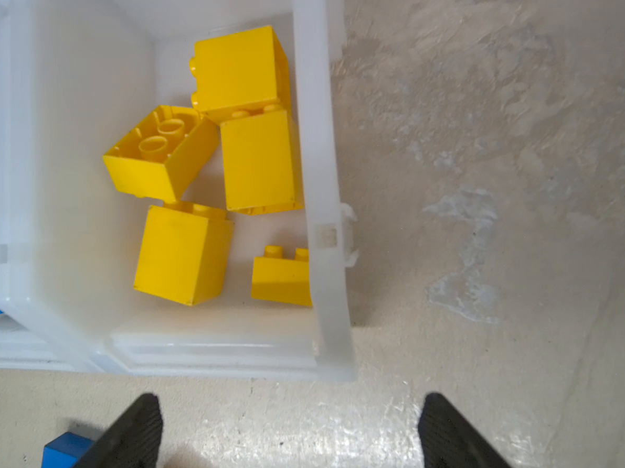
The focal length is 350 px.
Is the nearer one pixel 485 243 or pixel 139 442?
pixel 139 442

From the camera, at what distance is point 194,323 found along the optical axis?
159 millimetres

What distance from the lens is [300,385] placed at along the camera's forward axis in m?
0.19

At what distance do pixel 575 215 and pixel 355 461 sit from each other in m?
0.15

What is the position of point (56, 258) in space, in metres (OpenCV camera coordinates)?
(-0.099, 0.009, 0.132)

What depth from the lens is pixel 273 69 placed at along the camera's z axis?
15.4 centimetres

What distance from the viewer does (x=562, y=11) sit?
164 millimetres

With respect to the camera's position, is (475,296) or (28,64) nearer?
(28,64)

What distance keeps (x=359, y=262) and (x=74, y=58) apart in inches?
6.07

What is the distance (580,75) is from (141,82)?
0.21 meters

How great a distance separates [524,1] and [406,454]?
207 millimetres

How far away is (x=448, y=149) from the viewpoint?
173 mm

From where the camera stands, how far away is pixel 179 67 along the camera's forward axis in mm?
194

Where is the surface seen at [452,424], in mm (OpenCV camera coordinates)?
(31, 40, 84)

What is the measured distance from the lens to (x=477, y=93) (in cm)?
17.1

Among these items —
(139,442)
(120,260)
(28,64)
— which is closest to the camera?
(139,442)

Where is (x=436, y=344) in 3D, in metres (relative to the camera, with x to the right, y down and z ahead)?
(0.058, 0.048, 0.173)

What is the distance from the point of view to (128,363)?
6.27 inches

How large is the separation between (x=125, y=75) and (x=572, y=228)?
22.2 centimetres

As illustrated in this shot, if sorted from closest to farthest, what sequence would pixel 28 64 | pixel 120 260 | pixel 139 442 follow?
pixel 139 442 → pixel 28 64 → pixel 120 260

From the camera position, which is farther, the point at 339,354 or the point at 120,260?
the point at 120,260

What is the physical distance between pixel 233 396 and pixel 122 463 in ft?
0.41

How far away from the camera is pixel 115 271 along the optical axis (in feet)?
0.53
